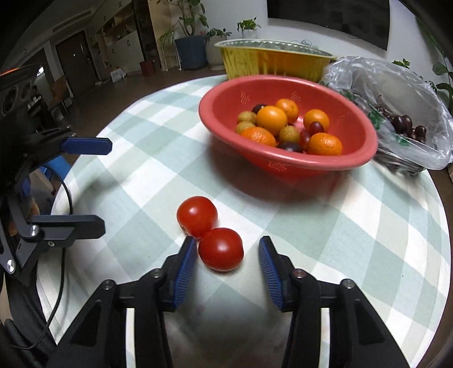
From the camera's viewpoint, the farther of point (365, 127) and the gold foil tray @ (272, 59) is the gold foil tray @ (272, 59).
As for point (126, 222) and point (231, 232), the farther away is point (126, 222).
A straight line from point (231, 232) to the gold foil tray @ (272, 59) would be 24.8 centimetres long.
Point (278, 146) lies at roughly 16.3 centimetres from the camera.
Measured from the camera, point (186, 104) is 27.7 centimetres away.
As the crow flies, point (255, 170) to point (278, 146) is 3.3 centimetres.
